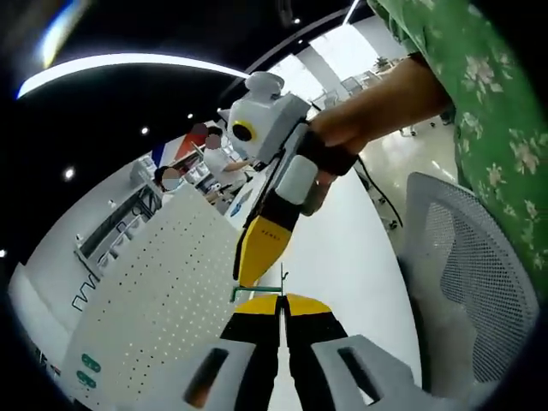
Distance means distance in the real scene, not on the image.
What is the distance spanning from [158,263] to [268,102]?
397 millimetres

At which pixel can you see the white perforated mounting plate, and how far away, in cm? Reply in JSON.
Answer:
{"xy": [145, 317], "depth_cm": 24.7}

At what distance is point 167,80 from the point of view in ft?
6.76

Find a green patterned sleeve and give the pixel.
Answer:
(462, 86)

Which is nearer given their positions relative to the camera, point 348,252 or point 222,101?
point 348,252

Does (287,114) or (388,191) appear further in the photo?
(388,191)

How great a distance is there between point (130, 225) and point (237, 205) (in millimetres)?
1516

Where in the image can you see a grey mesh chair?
(467,257)

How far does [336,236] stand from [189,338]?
457 mm

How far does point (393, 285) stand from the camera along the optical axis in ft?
0.85

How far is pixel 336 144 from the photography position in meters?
0.18

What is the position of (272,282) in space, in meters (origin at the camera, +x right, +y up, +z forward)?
(-0.018, -0.216, 0.509)

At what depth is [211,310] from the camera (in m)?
0.39

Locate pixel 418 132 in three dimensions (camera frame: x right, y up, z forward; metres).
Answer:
(1.864, 1.034, 1.719)

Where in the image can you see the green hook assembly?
(263, 289)

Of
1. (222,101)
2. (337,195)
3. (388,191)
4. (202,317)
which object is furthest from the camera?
(222,101)

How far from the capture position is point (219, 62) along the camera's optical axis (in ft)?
8.91

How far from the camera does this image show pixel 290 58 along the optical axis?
4.03m

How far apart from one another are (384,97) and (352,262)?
336 mm

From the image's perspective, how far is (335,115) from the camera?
0.16 metres

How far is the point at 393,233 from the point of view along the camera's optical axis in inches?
47.28
